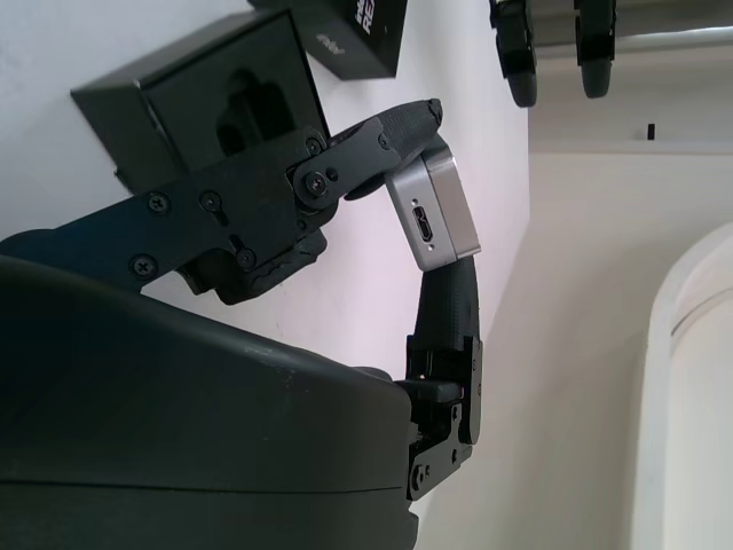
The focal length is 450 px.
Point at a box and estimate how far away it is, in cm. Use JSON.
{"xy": [227, 88], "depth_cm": 16.9}
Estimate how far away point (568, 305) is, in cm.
89.9
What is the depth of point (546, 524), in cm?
68.0
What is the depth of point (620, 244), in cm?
94.6
